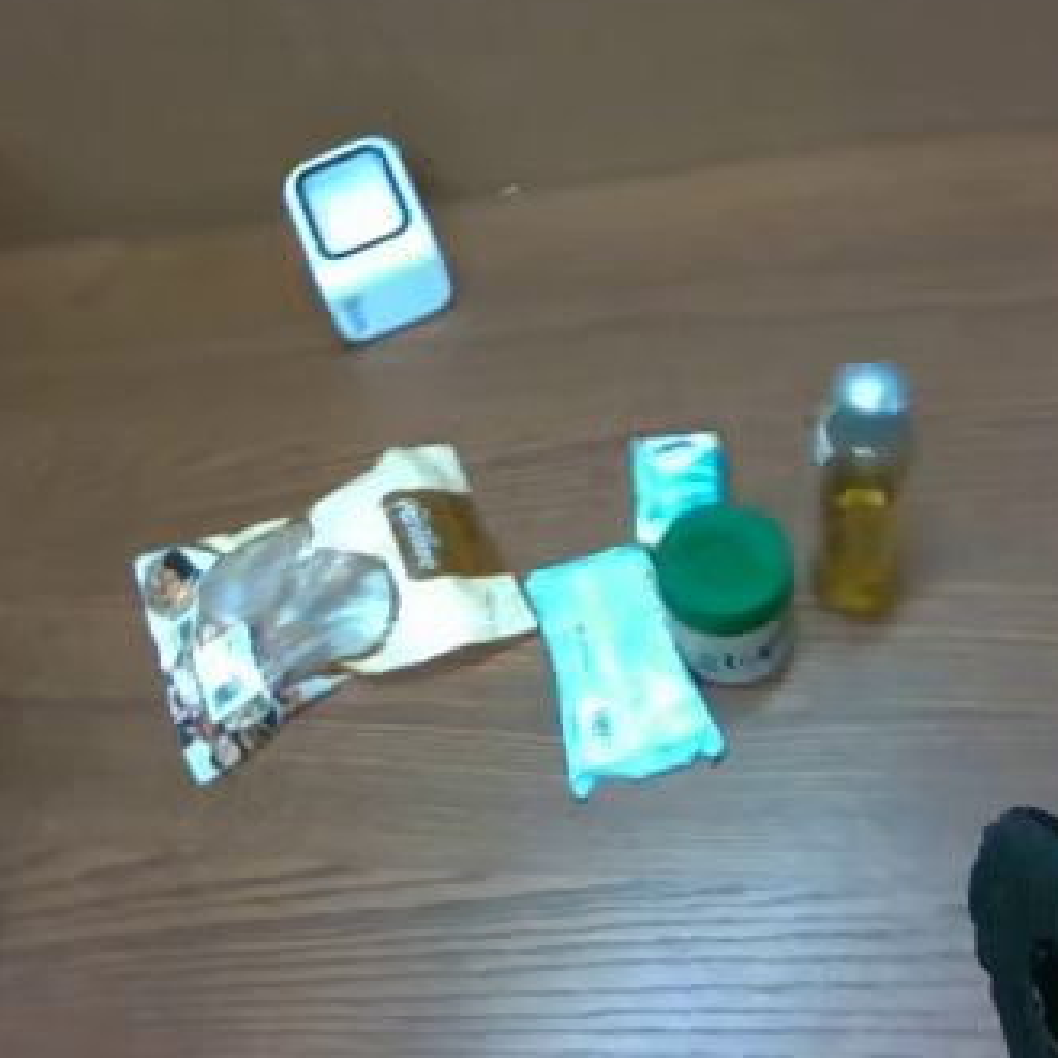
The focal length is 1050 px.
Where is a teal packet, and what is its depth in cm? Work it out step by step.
Location: (631, 709)
Opposite edges: (584, 556), (649, 772)
Size in pixels = sqrt((649 - 584)^2 + (772 - 556)^2) = 226 px
Physical size: about 12.2 cm
Depth = focal length * physical size / size in pixels = 1050 * 12.2 / 226 = 56.7 cm
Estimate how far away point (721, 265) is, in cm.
74.2
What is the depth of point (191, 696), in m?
0.617
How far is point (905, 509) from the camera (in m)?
0.594
